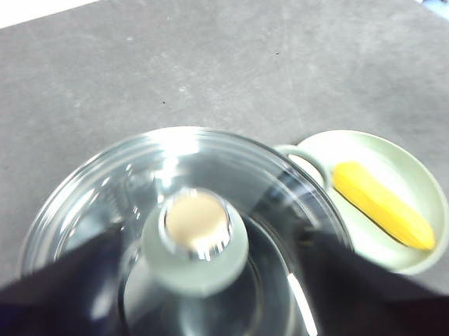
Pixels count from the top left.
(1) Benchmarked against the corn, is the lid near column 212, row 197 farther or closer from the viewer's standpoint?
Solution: Closer
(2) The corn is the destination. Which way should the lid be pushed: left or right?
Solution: Right
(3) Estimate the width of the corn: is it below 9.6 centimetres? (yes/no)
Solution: Yes
